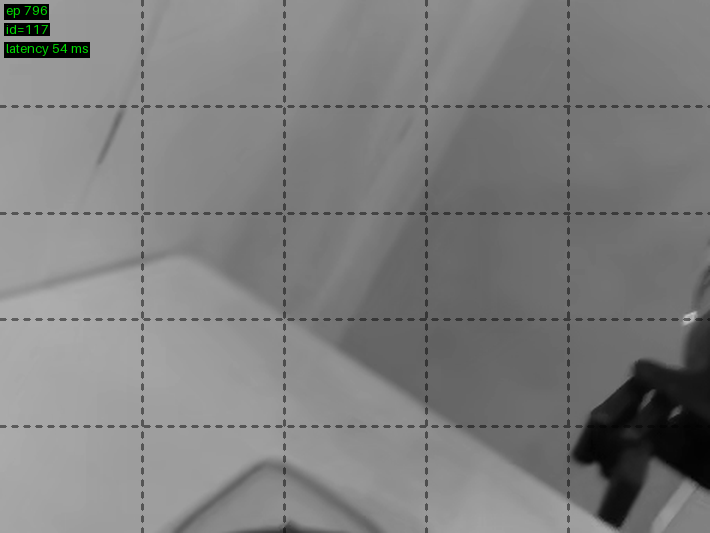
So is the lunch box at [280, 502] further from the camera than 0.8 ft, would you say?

yes

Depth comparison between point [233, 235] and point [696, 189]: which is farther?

point [696, 189]

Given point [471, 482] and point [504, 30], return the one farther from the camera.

point [504, 30]

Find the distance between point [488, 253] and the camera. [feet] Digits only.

5.9

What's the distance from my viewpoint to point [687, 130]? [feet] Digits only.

5.4

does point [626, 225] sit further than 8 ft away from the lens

no

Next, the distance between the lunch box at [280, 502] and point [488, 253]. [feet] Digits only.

4.0

